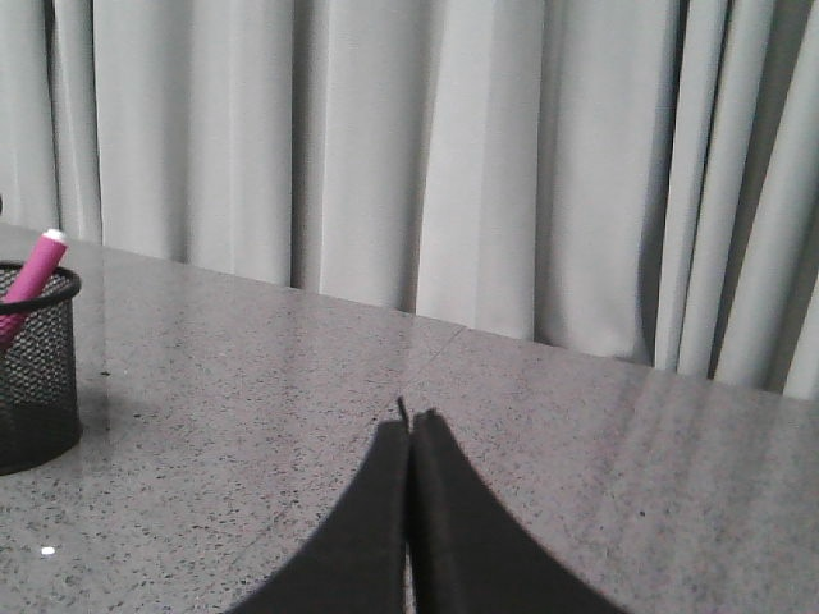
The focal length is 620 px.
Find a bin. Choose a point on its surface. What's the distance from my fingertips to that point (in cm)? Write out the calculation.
Where the fingertips would meet: pixel (417, 463), depth: about 11.7 cm
Bin: pixel (45, 392), depth: about 35.4 cm
Ahead = object depth - fingertip depth = 35.4 - 11.7 = 23.7 cm
Right of the fingertips: about -20.7 cm
Down from the fingertips: about 2.3 cm
Total distance = sqrt(ahead^2 + right^2 + down^2) = sqrt(23.7^2 + (-20.7)^2 + 2.3^2) = 31.6 cm
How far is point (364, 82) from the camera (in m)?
0.631
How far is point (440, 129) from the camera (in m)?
0.616
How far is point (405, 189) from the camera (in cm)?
66.3
